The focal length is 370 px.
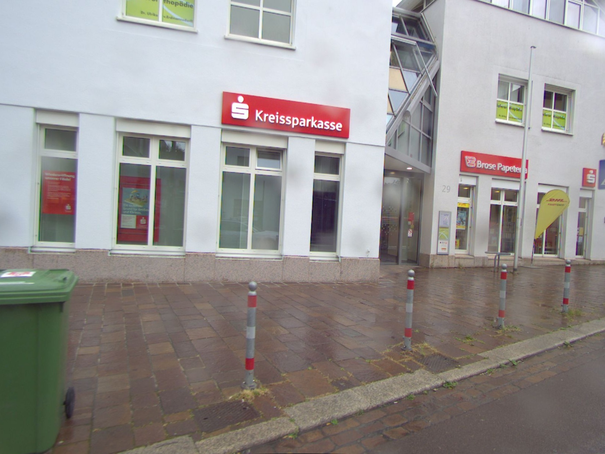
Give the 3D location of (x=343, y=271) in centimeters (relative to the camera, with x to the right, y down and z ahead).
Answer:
(98, 102, 878)

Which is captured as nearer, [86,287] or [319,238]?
[86,287]

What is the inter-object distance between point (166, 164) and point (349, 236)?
442 centimetres

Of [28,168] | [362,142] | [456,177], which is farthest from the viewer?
[456,177]

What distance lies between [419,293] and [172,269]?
27.2 feet

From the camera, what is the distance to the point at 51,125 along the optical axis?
763 centimetres

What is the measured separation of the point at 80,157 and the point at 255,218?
146 inches

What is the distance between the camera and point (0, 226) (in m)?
7.11

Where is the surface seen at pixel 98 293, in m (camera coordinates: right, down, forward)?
(-4.14, 1.29, 7.57)

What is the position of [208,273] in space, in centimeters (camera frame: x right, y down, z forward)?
(-202, 96, 800)

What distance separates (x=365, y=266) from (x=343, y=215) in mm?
1286

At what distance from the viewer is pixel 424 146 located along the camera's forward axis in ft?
40.9

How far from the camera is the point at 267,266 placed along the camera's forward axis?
8.31m

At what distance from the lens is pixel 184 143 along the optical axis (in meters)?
8.04

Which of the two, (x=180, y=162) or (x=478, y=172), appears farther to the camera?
(x=478, y=172)

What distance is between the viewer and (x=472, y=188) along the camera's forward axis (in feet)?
42.3

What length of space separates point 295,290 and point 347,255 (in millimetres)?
1462

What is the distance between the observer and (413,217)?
1317 cm

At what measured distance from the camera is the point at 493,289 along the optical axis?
5402 millimetres

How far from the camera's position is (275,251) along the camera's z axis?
8.61m

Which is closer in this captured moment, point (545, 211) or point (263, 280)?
point (263, 280)

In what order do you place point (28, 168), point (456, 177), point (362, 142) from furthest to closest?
point (456, 177) → point (362, 142) → point (28, 168)

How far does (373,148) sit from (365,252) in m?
2.40
